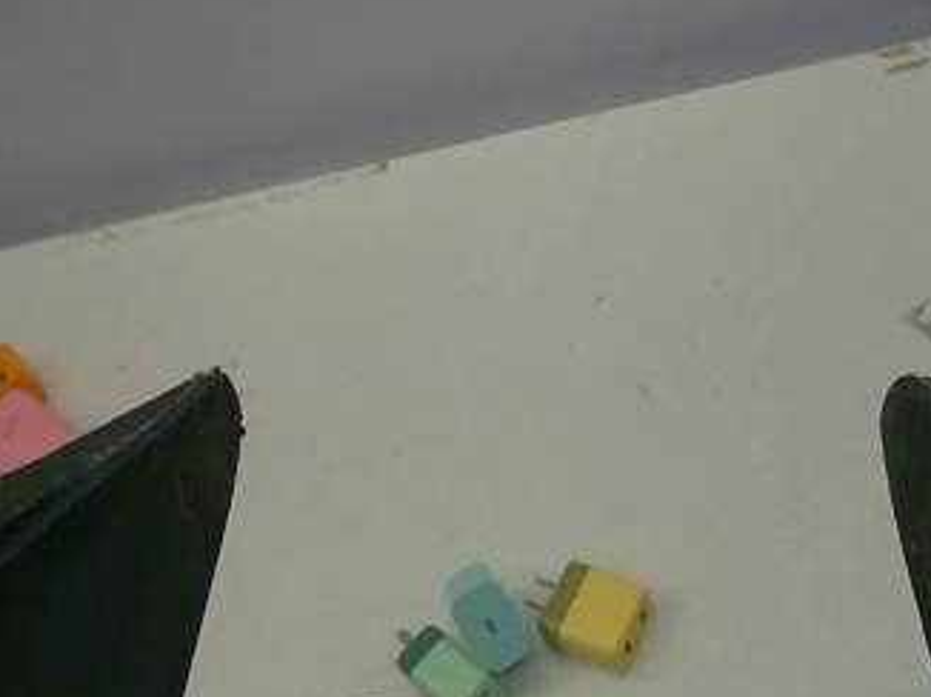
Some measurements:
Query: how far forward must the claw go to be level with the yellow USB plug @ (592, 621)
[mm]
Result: Around 138 millimeters forward.
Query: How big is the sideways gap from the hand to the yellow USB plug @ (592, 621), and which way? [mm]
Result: About 13 millimeters to the right.
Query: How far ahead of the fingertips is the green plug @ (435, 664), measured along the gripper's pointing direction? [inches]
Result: Approximately 4.6 inches.
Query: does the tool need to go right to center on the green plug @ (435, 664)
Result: no
